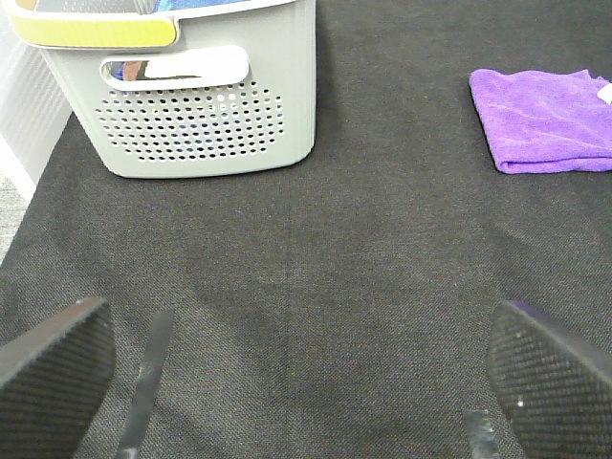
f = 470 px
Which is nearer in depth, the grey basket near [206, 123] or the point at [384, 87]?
The grey basket near [206, 123].
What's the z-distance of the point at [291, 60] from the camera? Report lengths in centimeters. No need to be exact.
Roughly 40 centimeters.
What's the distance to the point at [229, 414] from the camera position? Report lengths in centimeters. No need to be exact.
Roughly 34 centimeters.
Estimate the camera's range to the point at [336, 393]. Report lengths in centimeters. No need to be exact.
Roughly 34 centimeters.
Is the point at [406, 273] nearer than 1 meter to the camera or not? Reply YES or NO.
YES.
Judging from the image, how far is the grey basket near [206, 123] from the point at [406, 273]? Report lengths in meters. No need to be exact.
Roughly 0.23 meters.
